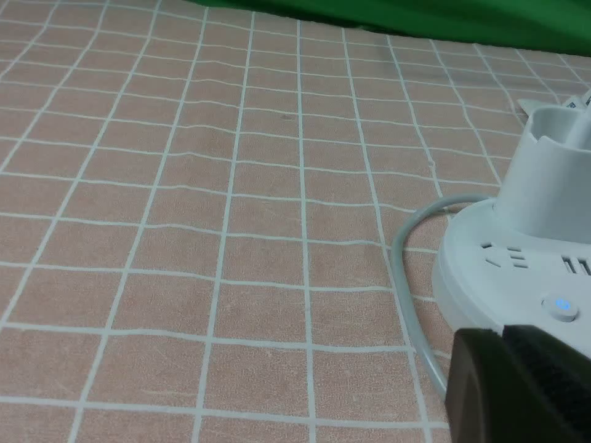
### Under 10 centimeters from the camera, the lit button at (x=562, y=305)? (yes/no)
no

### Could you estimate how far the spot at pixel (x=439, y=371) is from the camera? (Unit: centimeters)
Relative to the camera, the spot at pixel (x=439, y=371) sits at a depth of 26.9 centimeters.

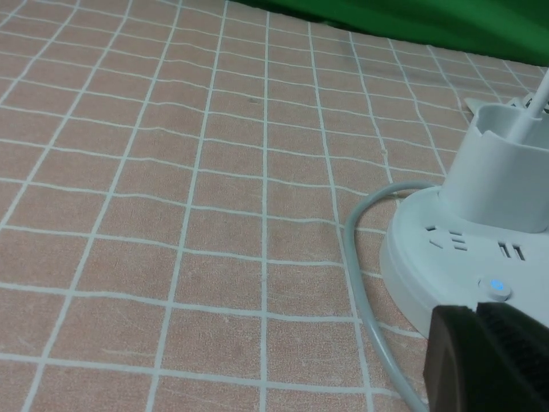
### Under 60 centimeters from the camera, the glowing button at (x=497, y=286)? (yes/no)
yes

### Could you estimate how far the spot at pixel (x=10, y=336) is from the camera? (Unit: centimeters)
Relative to the camera, the spot at pixel (x=10, y=336) sits at a depth of 24.8 centimeters.

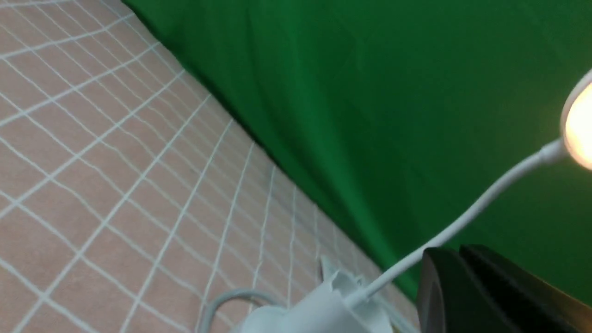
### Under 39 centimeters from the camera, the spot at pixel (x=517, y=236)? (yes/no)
no

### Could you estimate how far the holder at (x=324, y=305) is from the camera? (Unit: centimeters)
Relative to the camera, the holder at (x=324, y=305) sits at a depth of 33.1 centimeters.

